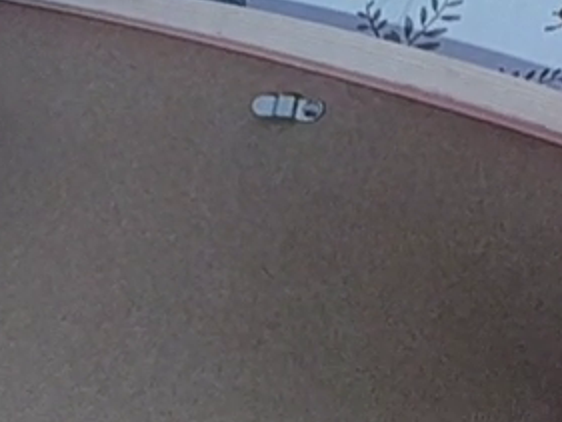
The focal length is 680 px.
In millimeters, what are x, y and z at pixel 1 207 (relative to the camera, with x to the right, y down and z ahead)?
(-112, -3, 259)

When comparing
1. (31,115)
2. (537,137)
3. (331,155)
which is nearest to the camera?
(537,137)

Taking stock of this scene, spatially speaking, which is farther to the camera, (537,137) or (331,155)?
(331,155)

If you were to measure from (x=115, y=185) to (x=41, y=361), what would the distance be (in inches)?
2.63

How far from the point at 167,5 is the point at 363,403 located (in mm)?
164

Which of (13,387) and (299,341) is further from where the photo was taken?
(13,387)

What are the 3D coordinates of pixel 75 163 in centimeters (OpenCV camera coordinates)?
(-7.8, -1.9, 25.2)

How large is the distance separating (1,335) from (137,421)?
69 mm

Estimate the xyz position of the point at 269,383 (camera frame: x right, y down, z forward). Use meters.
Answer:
(-0.004, 0.050, 0.197)

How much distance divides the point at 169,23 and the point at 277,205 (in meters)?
0.088

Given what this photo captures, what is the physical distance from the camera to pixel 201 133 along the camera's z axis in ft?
0.774

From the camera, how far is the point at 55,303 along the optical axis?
234mm

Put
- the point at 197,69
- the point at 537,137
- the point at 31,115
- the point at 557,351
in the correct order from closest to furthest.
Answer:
the point at 557,351, the point at 537,137, the point at 197,69, the point at 31,115

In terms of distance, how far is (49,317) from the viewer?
23.3 cm

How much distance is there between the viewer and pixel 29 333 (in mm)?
234

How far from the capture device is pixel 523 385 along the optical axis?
17.3 cm

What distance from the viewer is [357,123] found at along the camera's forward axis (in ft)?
0.713

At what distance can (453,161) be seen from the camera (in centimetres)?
20.2

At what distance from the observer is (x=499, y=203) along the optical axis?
0.631ft

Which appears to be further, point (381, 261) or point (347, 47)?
point (347, 47)

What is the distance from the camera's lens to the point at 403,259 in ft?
0.645

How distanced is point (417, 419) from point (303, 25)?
13.4 cm

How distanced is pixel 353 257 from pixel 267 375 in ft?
0.142
